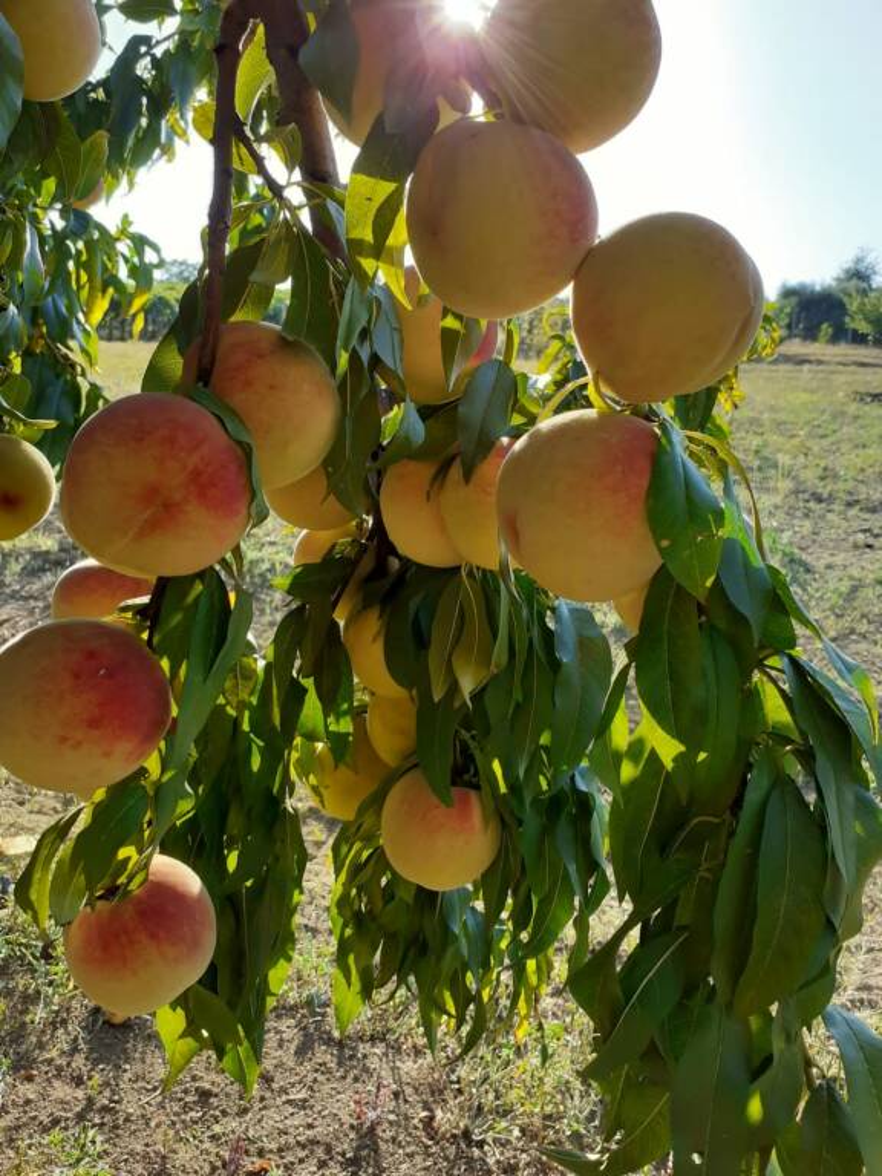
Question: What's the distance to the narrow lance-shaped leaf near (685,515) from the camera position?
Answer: approx. 56.1cm

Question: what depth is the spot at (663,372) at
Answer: approx. 55.7cm

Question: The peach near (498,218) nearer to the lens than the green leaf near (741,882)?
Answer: yes

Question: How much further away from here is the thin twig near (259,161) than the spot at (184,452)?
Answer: approx. 9.5cm

